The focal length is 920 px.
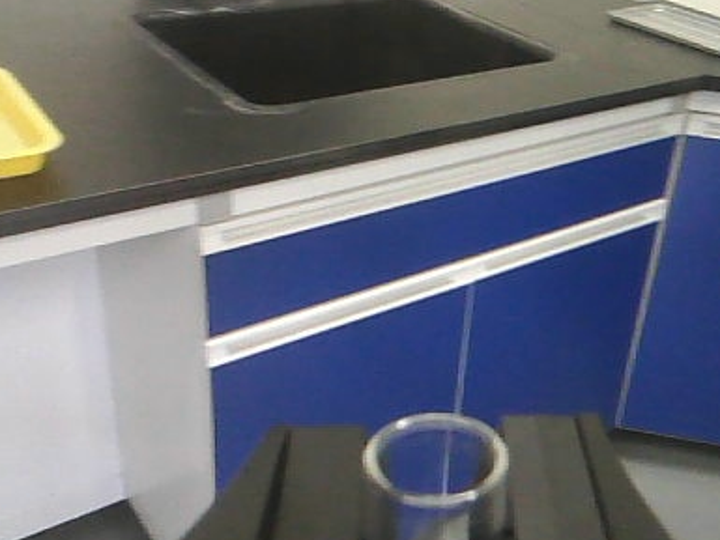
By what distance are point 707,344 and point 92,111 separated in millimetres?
1067

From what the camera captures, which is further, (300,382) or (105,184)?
(300,382)

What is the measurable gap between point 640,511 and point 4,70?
46.30 inches

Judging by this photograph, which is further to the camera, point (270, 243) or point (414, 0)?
point (414, 0)

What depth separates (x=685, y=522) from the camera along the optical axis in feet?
5.136

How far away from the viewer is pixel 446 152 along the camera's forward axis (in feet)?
3.626

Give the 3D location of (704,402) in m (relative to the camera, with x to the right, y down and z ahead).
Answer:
(0.614, 0.238, 1.613)

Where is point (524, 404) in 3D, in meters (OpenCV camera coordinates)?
(0.263, 0.216, 1.458)

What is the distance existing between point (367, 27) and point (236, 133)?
654mm

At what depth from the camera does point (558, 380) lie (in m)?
1.495

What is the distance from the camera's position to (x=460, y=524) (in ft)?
0.316

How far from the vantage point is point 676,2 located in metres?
1.650

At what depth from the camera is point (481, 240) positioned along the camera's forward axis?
1235 mm

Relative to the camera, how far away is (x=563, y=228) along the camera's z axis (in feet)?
4.339

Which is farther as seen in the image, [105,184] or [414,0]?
[414,0]

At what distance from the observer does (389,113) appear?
1.100 m

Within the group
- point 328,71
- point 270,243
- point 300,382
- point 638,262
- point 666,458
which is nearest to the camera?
point 270,243

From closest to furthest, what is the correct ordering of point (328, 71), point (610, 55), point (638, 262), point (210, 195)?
point (210, 195)
point (610, 55)
point (638, 262)
point (328, 71)

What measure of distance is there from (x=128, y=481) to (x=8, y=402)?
0.255m

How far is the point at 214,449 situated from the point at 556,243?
0.564 m

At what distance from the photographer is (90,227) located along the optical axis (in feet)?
2.917

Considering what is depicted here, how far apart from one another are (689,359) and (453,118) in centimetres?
74.5

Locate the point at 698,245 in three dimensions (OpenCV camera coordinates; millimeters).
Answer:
(548, -39, 1459)
